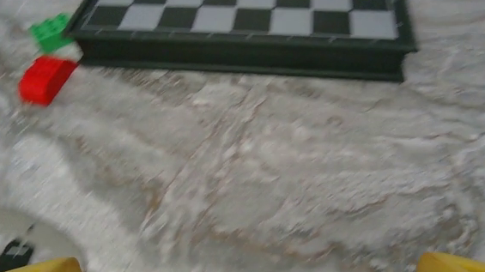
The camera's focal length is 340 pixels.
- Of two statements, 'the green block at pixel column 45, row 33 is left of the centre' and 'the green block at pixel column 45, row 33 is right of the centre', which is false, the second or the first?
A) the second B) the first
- A
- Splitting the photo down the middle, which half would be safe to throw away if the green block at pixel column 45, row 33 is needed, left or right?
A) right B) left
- A
